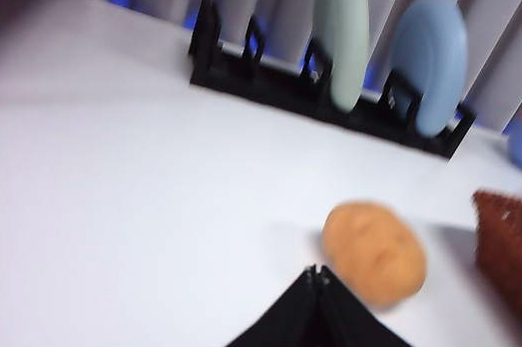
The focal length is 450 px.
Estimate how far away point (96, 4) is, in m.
0.649
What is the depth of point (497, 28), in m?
0.872
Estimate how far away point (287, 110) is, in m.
0.602
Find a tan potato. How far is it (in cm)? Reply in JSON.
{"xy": [376, 256], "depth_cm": 31.0}
